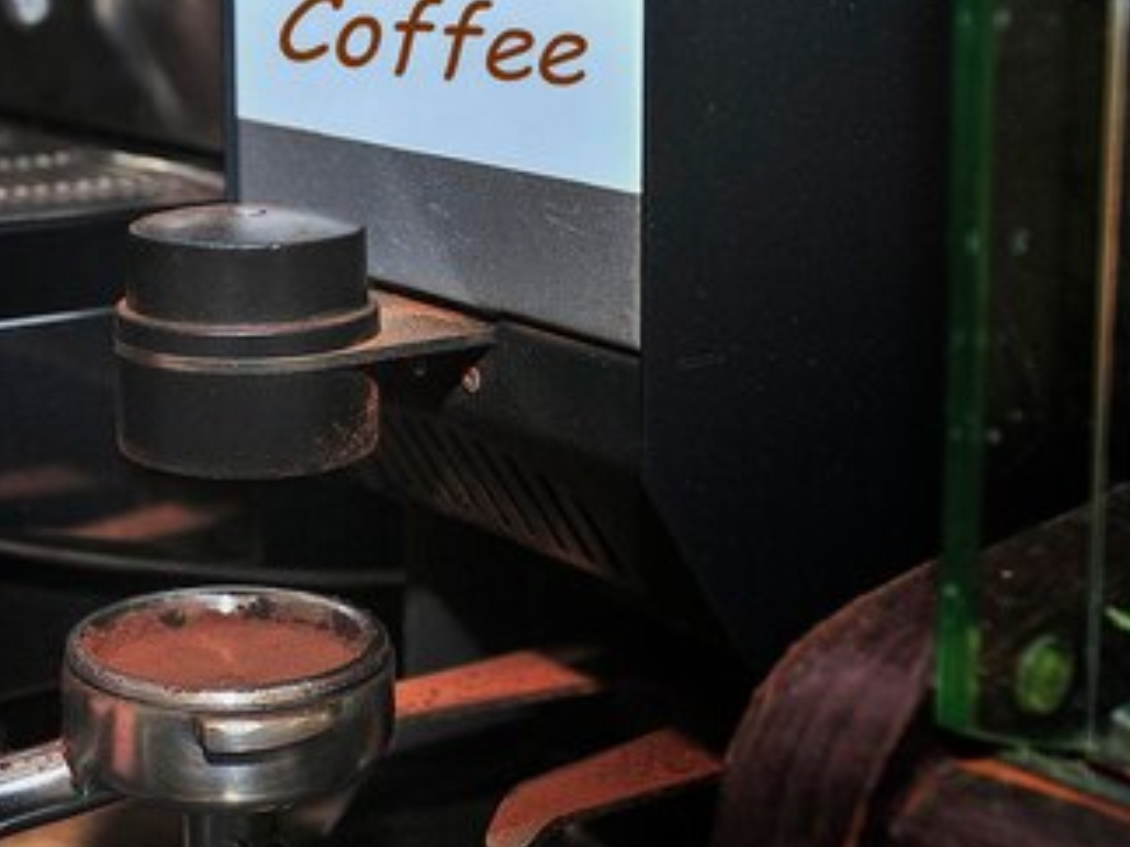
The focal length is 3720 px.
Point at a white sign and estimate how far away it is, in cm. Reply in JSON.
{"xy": [449, 40], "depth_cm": 94.0}
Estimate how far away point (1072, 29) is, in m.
0.82
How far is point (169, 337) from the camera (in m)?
0.91
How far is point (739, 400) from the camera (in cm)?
91.2
